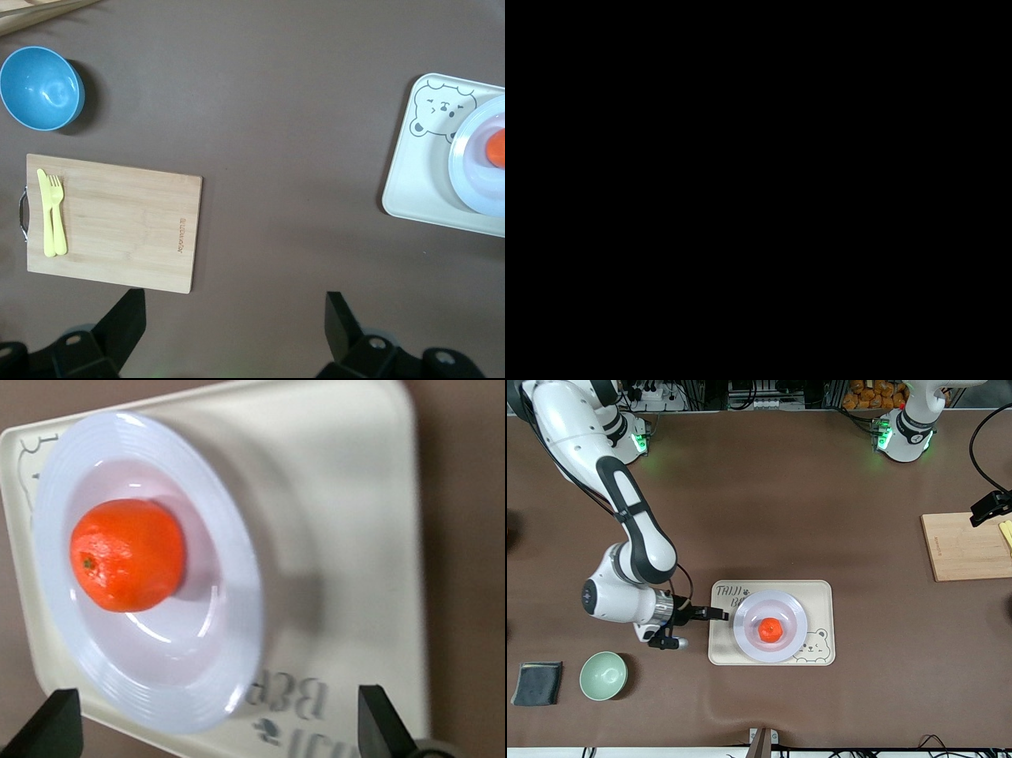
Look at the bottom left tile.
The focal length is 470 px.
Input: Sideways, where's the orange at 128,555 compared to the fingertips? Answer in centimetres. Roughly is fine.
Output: left 6 cm
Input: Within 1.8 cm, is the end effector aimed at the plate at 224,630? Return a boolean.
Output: false
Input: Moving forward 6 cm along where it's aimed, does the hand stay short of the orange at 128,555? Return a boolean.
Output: true
